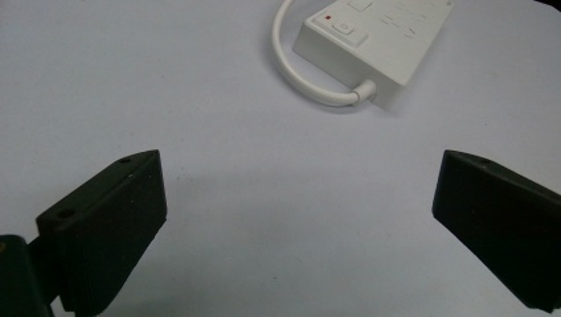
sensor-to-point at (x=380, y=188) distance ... 16cm.
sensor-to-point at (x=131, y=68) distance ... 16cm.
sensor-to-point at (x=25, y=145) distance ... 12cm.
